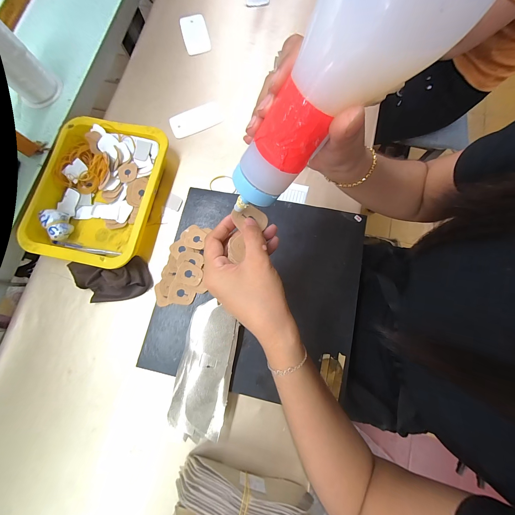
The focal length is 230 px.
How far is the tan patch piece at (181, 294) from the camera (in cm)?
36.1
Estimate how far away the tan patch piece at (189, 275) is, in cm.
36.4
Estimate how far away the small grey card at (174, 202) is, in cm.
42.5
